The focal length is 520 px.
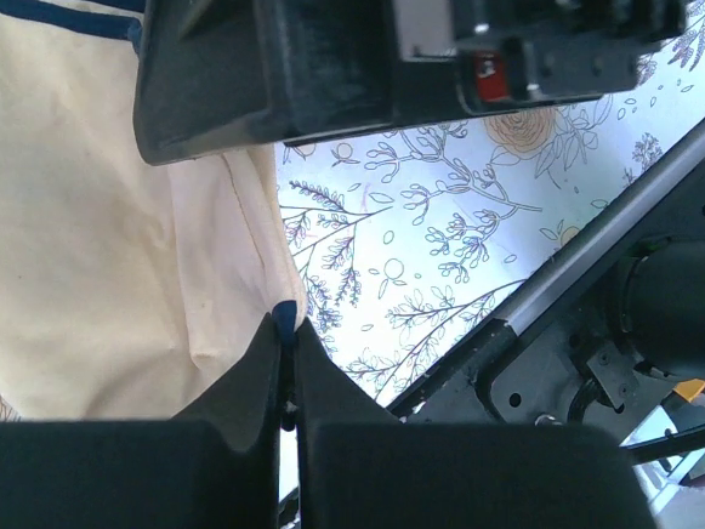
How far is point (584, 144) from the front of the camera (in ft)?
0.869

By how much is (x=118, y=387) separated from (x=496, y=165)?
7.40 inches

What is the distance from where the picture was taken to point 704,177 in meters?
0.278

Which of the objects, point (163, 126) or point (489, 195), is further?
point (489, 195)

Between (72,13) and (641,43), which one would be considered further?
(72,13)

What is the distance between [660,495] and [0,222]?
0.320 m

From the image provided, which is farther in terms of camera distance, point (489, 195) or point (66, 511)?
point (489, 195)

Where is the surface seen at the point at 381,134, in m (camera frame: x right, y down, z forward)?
(0.012, -0.057, 0.228)

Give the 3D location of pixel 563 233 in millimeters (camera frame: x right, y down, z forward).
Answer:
(100, -15, 260)

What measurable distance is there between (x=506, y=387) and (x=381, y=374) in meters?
0.057

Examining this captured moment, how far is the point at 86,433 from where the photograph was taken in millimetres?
32

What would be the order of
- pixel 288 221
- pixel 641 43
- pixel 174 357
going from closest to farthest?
1. pixel 641 43
2. pixel 174 357
3. pixel 288 221

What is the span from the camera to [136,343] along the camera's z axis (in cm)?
18.5

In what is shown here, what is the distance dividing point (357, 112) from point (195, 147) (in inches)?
1.74

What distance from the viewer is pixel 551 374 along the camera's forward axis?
0.808 ft

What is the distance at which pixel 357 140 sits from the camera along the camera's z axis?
22.5cm

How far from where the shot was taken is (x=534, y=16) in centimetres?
5.9

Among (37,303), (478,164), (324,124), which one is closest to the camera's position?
(324,124)

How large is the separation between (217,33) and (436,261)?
6.49 inches

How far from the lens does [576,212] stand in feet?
0.863

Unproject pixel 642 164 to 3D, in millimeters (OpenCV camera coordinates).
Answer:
(145, -51, 277)

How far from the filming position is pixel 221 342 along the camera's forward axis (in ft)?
0.613
